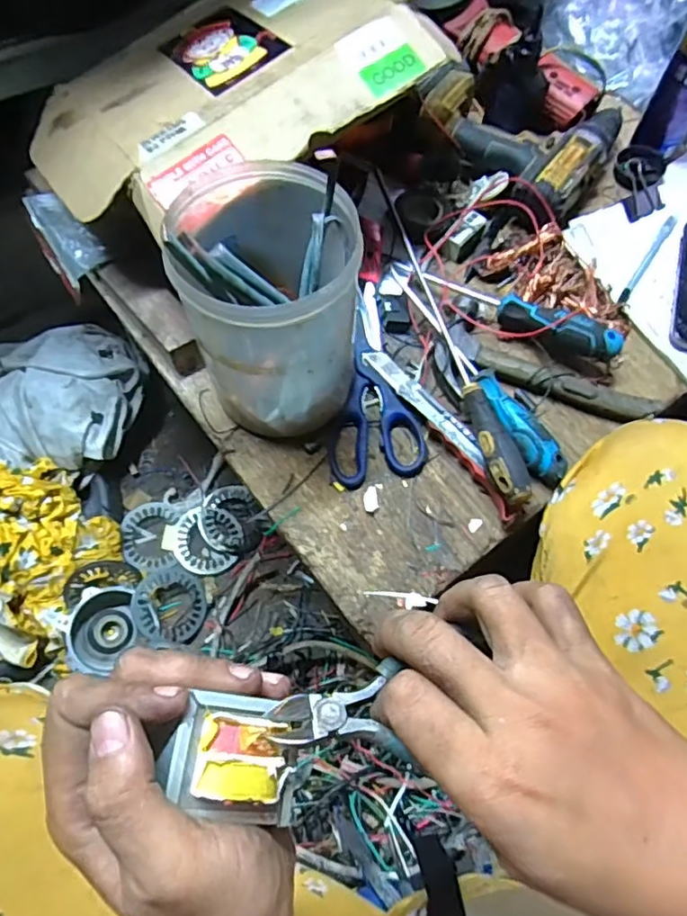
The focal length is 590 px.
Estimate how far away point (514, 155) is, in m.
0.61
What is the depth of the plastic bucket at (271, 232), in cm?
47.6
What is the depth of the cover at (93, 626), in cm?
73.1
